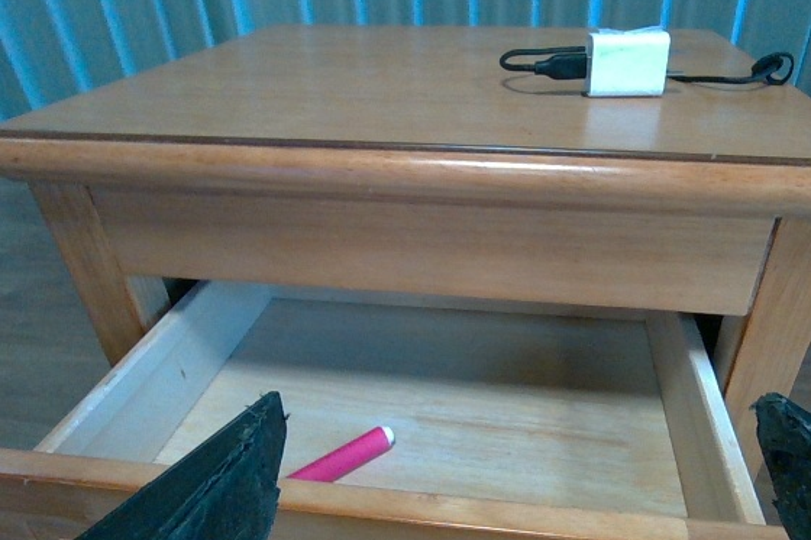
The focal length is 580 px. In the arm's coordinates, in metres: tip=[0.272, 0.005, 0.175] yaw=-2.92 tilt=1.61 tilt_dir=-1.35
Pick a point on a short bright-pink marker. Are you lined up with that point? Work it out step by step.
Short bright-pink marker: at (343, 455)
Spot straight below the gripper: below the picture
Error right in the picture ≈ -0.094 m
Error up in the picture ≈ 0.197 m
Picture right, in the arm's axes = (cos(yaw), sin(yaw)) = (cos(-2.92), sin(-2.92)) = (-0.976, -0.220)
Picture up, in the arm's axes = (-sin(yaw), cos(yaw)) = (0.220, -0.976)
Move = error right * picture right + error up * picture up = -0.094 * (-0.976, -0.220) + 0.197 * (0.220, -0.976) = (0.135, -0.172) m
Target = tip + move = (0.272, 0.005) + (0.135, -0.172) = (0.407, -0.167) m
Length of the move = sqrt(0.135^2 + (-0.172)^2) = 0.219 m
Lined up (within 0.02 m)? 0.219 >= 0.02, so no
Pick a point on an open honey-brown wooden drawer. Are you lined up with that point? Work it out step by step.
Open honey-brown wooden drawer: at (694, 403)
Spot straight below the gripper: below the picture
Error right in the picture ≈ 0.122 m
Error up in the picture ≈ 0.189 m
Picture right, in the arm's axes = (cos(yaw), sin(yaw)) = (cos(-2.92), sin(-2.92)) = (-0.976, -0.220)
Picture up, in the arm's axes = (-sin(yaw), cos(yaw)) = (0.220, -0.976)
Move = error right * picture right + error up * picture up = 0.122 * (-0.976, -0.220) + 0.189 * (0.220, -0.976) = (-0.077, -0.211) m
Target = tip + move = (0.272, 0.005) + (-0.077, -0.211) = (0.195, -0.206) m
Length of the move = sqrt((-0.077)^2 + (-0.211)^2) = 0.225 m
Lined up (within 0.02 m)? 0.225 >= 0.02, so no
